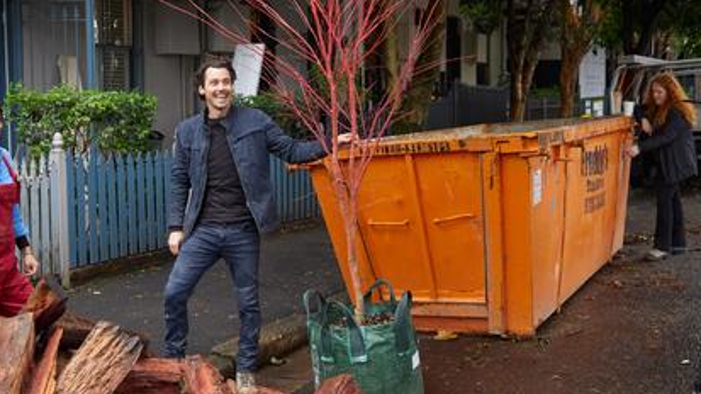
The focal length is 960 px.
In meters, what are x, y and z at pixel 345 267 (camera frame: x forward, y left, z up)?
(6.96, 0.04, -0.51)

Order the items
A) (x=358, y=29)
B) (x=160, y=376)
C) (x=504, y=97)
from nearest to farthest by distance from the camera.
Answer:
(x=160, y=376)
(x=358, y=29)
(x=504, y=97)

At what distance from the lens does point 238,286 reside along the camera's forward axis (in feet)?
17.6

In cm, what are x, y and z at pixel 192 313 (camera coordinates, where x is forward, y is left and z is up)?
(729, 119, -88)

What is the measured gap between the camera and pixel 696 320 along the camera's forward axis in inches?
278

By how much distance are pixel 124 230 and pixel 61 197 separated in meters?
0.99

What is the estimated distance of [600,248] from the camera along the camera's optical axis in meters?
8.70

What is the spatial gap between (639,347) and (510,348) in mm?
861

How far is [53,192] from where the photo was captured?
7.76 meters

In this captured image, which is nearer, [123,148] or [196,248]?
[196,248]

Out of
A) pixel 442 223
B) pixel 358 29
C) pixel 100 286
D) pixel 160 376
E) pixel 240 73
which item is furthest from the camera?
pixel 240 73

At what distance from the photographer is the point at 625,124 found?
9150 millimetres

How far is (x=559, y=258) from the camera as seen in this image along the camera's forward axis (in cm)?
703

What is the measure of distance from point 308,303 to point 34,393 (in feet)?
6.58

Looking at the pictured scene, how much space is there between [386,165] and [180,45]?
24.1ft

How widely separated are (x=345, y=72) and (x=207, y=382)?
197cm

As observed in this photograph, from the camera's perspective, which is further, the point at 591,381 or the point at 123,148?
the point at 123,148

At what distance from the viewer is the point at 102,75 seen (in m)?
12.2

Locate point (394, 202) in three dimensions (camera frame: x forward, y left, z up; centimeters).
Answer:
(635, -29, -4)

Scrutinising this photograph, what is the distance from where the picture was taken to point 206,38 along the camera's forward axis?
13.6 m

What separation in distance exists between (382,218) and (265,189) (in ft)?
4.37

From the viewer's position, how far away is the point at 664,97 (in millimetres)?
9181

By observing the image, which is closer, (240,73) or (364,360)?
(364,360)
